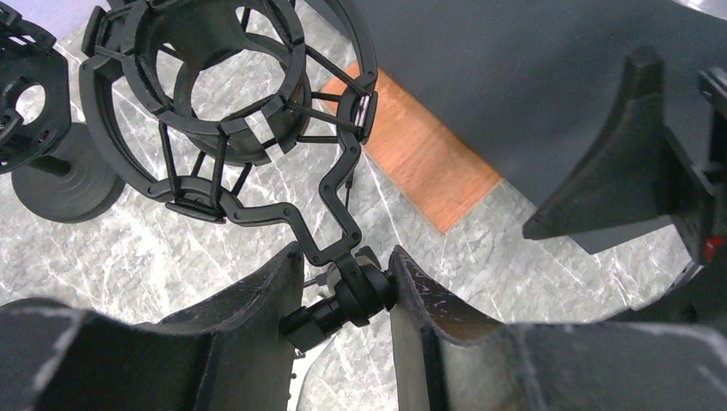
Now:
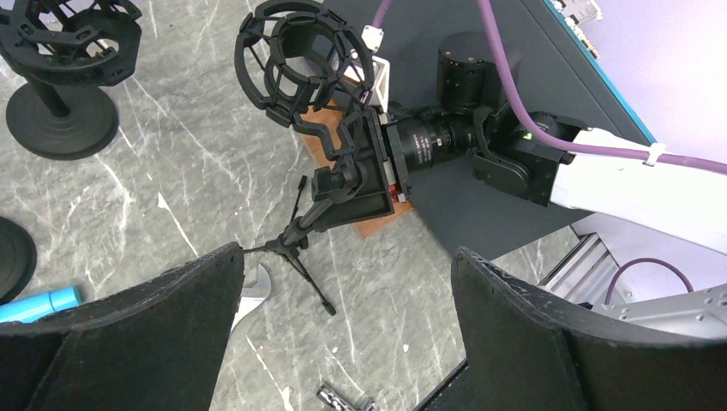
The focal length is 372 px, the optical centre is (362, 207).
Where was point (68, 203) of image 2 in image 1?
[100, 268]
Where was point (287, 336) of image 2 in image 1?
[369, 372]
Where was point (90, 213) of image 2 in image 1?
[125, 274]
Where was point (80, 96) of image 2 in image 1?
[75, 145]
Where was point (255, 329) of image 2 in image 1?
[331, 370]
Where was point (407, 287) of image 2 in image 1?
[512, 283]
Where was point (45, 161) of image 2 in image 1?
[66, 227]
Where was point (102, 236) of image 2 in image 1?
[143, 297]
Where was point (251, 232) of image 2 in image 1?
hidden
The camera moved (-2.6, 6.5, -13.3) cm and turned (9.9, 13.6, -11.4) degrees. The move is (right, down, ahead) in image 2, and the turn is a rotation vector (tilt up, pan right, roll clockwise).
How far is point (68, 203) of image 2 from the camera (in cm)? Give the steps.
In image 1: (100, 268)
Lens distortion: small
Corrected for the turn = (100, 268) rotated by (-9.9, -13.6, 11.4) degrees = (-94, 280)
Shift in x = -94 - 68 = -162 px
Pixels from centre = -94 - 362 = -456 px
Depth = (focal length · move right - pixels from centre · move ahead) / shift = (372 · (-2.6) - (-456) · (-13.3)) / (-162) = (-967.2 - 6064.8) / (-162) = -7032 / (-162) = 43.4 cm
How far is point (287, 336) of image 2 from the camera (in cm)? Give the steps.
In image 1: (369, 372)
Lens distortion: small
Corrected for the turn = (369, 372) rotated by (-9.9, -13.6, 11.4) degrees = (231, 453)
Shift in y = 453 - 336 = 117 px
Pixels from centre = 453 - 207 = 246 px
Depth = (focal length · move down - pixels from centre · move ahead) / shift = (372 · 6.5 - 246 · (-13.3)) / 117 = (2418 - (-3271.8)) / 117 = 5689.8 / 117 = 48.6 cm
